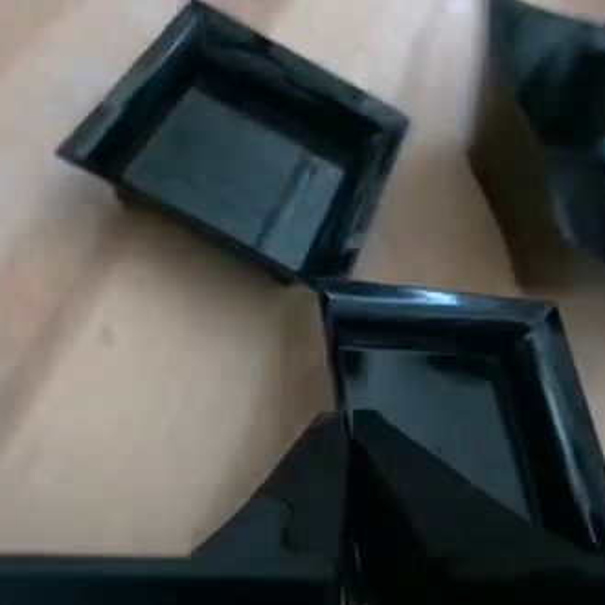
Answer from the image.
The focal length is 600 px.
Input: How wide is the glossy black square mini plate at (232, 138), for grasping purposes? In centimetres, please. Round it. Tell me briefly.
Output: About 6 centimeters, judging by the image.
Input: the depth at the glossy black square mini plate at (232, 138)? In centimetres, please. Round it. Tell me briefly.
Output: Estimated at 14 centimeters.
